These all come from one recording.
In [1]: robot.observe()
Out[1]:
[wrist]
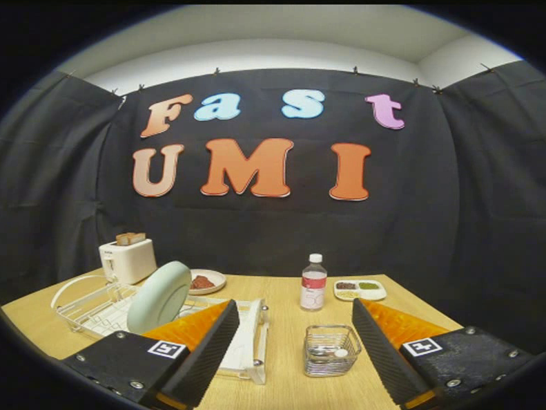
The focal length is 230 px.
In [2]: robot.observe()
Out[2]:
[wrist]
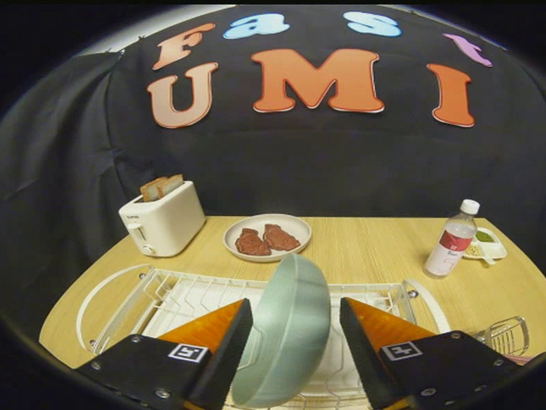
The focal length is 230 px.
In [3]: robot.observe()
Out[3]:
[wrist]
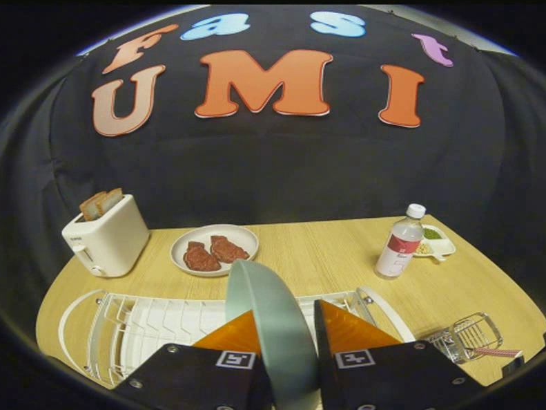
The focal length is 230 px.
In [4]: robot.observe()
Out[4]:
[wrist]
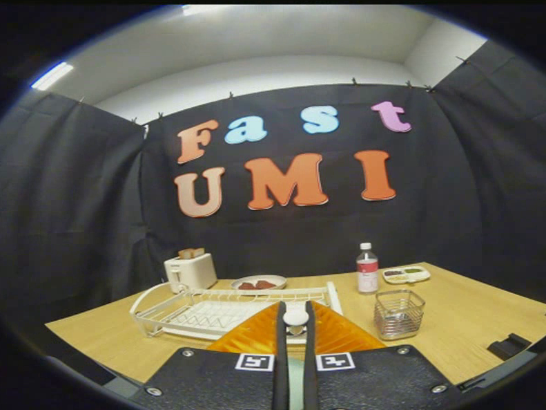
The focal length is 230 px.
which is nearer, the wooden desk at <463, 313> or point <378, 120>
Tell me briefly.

The wooden desk at <463, 313> is in front.

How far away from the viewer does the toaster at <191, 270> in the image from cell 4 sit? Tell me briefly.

That's 70 cm.

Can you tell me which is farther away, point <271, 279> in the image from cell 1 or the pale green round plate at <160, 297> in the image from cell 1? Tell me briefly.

Point <271, 279> in the image from cell 1 is deeper.

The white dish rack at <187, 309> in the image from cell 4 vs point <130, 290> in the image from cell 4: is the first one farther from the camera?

no

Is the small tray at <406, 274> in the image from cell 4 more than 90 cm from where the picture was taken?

no

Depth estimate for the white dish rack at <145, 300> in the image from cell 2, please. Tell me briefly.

Depth: 34 cm.

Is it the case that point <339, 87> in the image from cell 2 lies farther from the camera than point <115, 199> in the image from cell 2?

no

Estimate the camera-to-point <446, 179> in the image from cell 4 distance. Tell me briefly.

That's 80 cm.

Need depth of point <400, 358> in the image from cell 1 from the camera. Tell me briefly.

Looks like 6 cm.

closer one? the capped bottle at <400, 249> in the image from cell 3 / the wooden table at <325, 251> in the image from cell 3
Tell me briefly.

That's the capped bottle.

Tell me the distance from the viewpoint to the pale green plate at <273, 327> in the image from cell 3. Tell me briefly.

9 cm from the camera.

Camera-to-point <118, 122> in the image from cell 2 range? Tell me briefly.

70 cm from the camera.

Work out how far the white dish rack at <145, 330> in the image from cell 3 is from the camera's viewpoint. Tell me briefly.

Approximately 27 cm.

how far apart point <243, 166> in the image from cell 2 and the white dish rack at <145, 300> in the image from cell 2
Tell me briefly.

Estimated: 48 cm.

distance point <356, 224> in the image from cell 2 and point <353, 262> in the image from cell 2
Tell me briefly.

It comes to 18 cm.

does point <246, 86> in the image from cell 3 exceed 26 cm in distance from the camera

yes

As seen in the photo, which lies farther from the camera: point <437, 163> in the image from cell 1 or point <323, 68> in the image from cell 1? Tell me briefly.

Point <323, 68> in the image from cell 1.

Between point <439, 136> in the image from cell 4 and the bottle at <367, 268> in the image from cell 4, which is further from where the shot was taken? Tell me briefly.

Looks like point <439, 136> in the image from cell 4.

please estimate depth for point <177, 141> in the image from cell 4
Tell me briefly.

Close to 114 cm.

